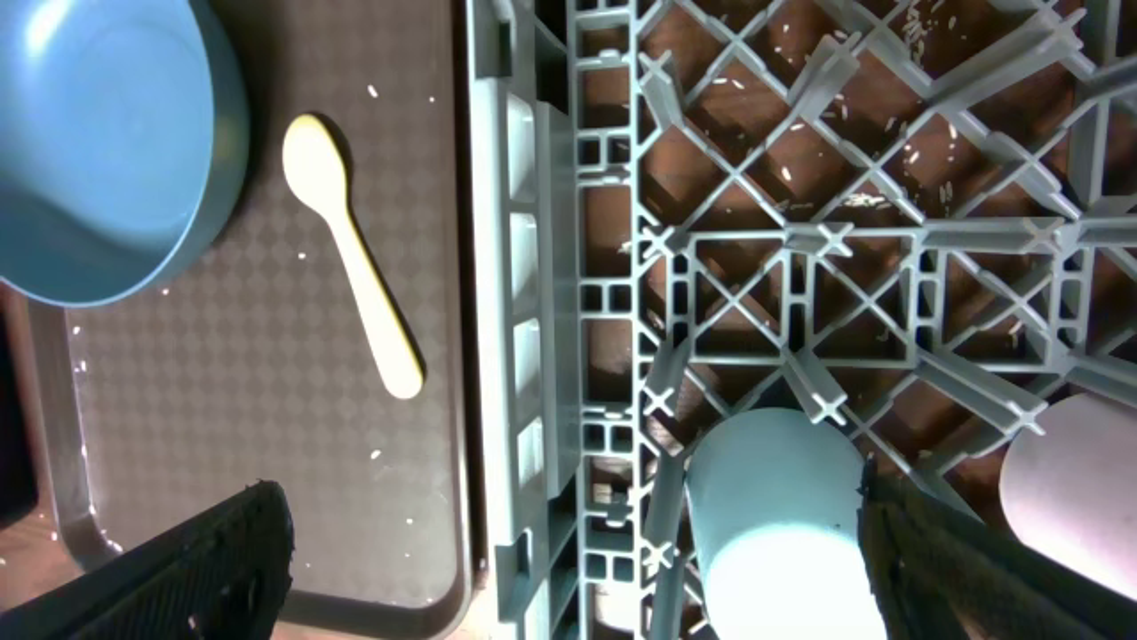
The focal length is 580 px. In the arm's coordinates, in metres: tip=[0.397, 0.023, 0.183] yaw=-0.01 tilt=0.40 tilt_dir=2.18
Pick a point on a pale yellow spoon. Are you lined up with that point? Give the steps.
Pale yellow spoon: pixel (313, 162)
Going straight down, the gripper lands at: (642, 380)
Error right in the image ≈ -0.184 m
Error up in the image ≈ 0.092 m
Image right, in the arm's axes = (cos(yaw), sin(yaw)) = (cos(-0.01), sin(-0.01)) = (1.000, -0.010)
Image up, in the arm's axes = (-sin(yaw), cos(yaw)) = (0.010, 1.000)
Move = error right × image right + error up × image up = -0.184 × (1.000, -0.010) + 0.092 × (0.010, 1.000) = (-0.183, 0.094) m
New position = tip + move = (0.397, 0.023) + (-0.183, 0.094) = (0.214, 0.117) m
Distance to move = √((-0.183)² + 0.094²) = 0.206 m
Lined up (within 0.02 m)? 0.206 ≥ 0.02, so no
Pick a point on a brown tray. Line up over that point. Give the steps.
Brown tray: pixel (210, 388)
Going straight down, the gripper lands at: (642, 380)
Error right in the image ≈ -0.269 m
Error up in the image ≈ -0.038 m
Image right, in the arm's axes = (cos(yaw), sin(yaw)) = (cos(-0.01), sin(-0.01)) = (1.000, -0.010)
Image up, in the arm's axes = (-sin(yaw), cos(yaw)) = (0.010, 1.000)
Move = error right × image right + error up × image up = -0.269 × (1.000, -0.010) + (-0.038) × (0.010, 1.000) = (-0.269, -0.035) m
New position = tip + move = (0.397, 0.023) + (-0.269, -0.035) = (0.128, -0.012) m
Distance to move = √((-0.269)² + (-0.035)²) = 0.271 m
Lined up before the move (within 0.02 m)? 0.271 ≥ 0.02, so no
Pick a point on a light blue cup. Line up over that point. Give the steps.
Light blue cup: pixel (125, 109)
Going straight down, the gripper lands at: (642, 380)
Error right in the image ≈ -0.311 m
Error up in the image ≈ 0.127 m
Image right, in the arm's axes = (cos(yaw), sin(yaw)) = (cos(-0.01), sin(-0.01)) = (1.000, -0.010)
Image up, in the arm's axes = (-sin(yaw), cos(yaw)) = (0.010, 1.000)
Move = error right × image right + error up × image up = -0.311 × (1.000, -0.010) + 0.127 × (0.010, 1.000) = (-0.310, 0.130) m
New position = tip + move = (0.397, 0.023) + (-0.310, 0.130) = (0.087, 0.153) m
Distance to move = √((-0.310)² + 0.130²) = 0.336 m
Lined up before the move (within 0.02 m)? 0.336 ≥ 0.02, so no
